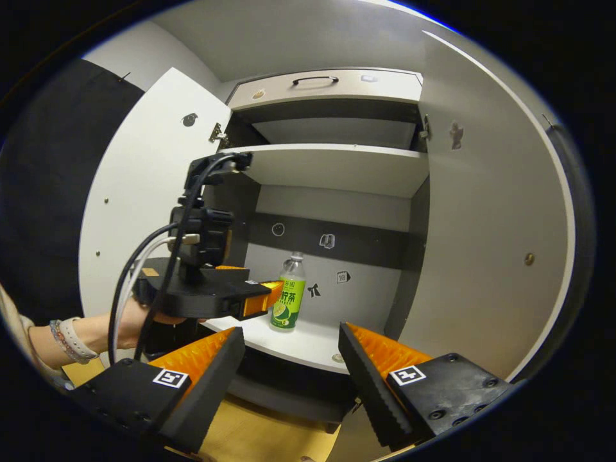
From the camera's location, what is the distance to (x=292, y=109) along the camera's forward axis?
430 millimetres

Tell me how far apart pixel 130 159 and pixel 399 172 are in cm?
51.2

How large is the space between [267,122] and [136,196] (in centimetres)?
42.7

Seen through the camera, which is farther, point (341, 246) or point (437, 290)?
point (341, 246)

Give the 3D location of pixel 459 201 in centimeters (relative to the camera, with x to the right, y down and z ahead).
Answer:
(16.4, -3.6, 17.5)

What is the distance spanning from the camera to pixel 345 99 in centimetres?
36.7

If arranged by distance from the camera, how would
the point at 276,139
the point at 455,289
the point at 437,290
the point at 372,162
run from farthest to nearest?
the point at 276,139 → the point at 372,162 → the point at 437,290 → the point at 455,289

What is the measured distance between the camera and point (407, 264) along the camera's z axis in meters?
0.431

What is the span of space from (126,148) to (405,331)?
1.796ft

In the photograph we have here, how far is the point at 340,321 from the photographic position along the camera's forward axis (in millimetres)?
509

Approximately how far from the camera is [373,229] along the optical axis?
526 millimetres

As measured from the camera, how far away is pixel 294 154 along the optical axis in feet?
1.309

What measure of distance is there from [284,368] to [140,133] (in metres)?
0.759

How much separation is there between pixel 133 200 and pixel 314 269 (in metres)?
0.467

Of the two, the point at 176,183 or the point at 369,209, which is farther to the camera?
the point at 369,209

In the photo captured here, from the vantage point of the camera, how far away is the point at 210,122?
1.228 ft

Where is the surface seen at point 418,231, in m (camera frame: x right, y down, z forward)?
(0.231, -0.001, 0.382)

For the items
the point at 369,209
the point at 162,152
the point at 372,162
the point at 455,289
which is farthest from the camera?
the point at 369,209

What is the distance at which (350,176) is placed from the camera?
18.32 inches

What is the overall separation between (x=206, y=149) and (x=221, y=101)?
209 millimetres

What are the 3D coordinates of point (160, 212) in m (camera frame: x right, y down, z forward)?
(-0.274, -0.043, 0.311)

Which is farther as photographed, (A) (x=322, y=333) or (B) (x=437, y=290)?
(A) (x=322, y=333)

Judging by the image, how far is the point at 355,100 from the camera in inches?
14.34
